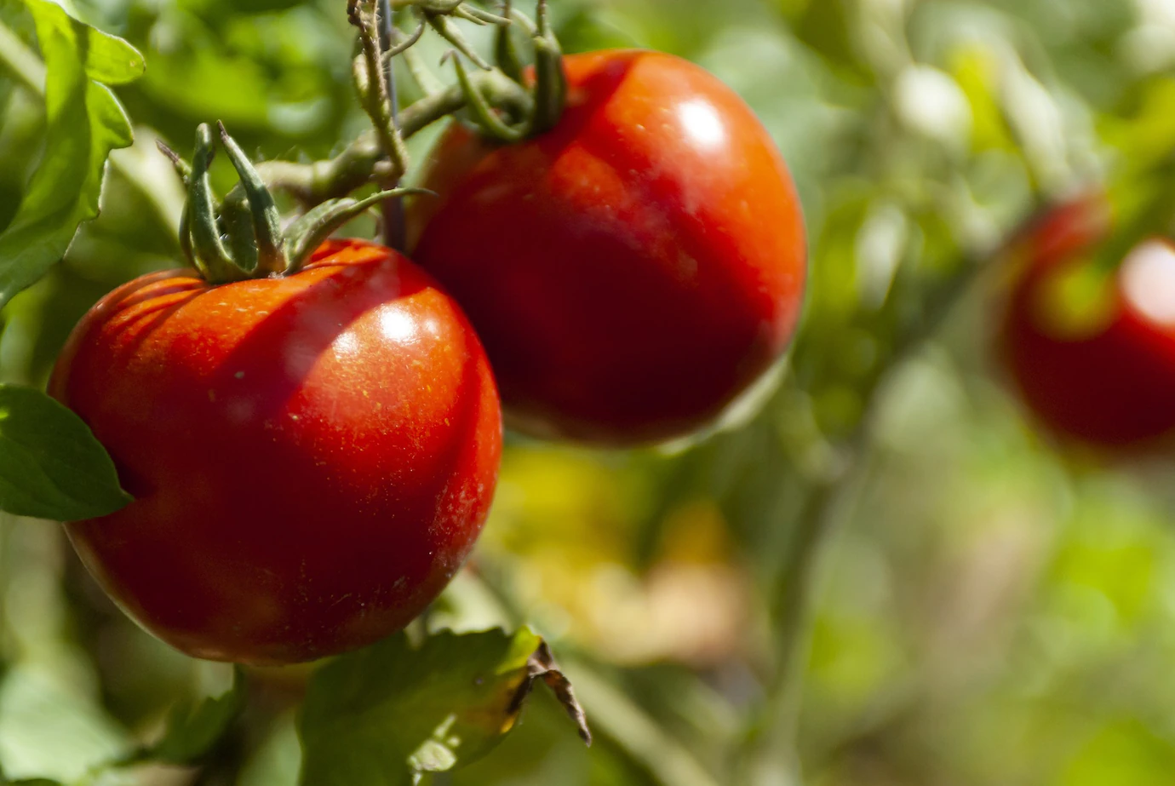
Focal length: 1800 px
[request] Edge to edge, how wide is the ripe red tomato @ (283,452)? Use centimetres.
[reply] 6.9 cm
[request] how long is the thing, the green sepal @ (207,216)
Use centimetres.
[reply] 2.5 cm
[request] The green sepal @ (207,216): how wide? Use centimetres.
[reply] 0.4 cm
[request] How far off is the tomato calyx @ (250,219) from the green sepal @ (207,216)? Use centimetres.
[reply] 0.8 cm
